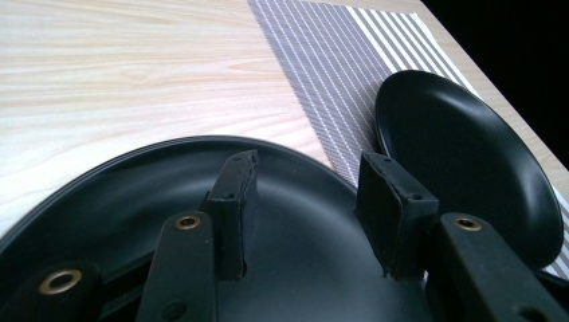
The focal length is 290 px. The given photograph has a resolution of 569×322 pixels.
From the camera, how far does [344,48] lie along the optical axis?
337mm

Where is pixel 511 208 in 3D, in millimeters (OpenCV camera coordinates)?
(223, 46, 283)

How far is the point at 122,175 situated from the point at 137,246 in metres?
0.036

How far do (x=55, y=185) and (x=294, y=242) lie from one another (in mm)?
138

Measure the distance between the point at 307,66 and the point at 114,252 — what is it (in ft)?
0.774

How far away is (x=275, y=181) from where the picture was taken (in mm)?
182

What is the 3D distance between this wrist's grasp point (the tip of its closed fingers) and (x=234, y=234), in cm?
4.6

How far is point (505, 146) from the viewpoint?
0.319 meters

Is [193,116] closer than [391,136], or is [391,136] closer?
[193,116]

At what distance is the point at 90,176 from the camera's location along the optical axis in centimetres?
13.9

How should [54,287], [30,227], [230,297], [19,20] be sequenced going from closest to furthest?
[54,287] < [30,227] < [230,297] < [19,20]

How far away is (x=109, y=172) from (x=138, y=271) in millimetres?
98

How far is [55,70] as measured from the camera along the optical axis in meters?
0.193

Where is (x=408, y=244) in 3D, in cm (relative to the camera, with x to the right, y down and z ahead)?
(3.2, 2.2, 7.6)

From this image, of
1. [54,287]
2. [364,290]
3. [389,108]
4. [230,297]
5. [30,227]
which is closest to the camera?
[54,287]

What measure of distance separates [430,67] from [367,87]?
5.56 inches

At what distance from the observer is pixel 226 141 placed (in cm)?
16.8

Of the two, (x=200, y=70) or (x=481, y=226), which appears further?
(x=200, y=70)

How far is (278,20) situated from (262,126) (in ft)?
0.498

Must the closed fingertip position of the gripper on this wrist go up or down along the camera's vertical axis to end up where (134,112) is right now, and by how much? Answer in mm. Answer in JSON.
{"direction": "up", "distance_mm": 41}

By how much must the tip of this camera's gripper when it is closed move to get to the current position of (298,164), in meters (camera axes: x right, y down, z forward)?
(-0.001, -0.006, 0.069)

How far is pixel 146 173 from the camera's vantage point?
152 millimetres

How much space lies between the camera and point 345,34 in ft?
1.163

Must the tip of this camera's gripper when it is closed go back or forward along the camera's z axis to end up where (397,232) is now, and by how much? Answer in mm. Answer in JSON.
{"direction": "back", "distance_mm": 38}

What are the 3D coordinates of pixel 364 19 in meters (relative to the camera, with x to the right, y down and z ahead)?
(0.108, -0.192, 0.393)

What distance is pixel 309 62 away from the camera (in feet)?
0.986

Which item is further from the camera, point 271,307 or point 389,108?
point 389,108
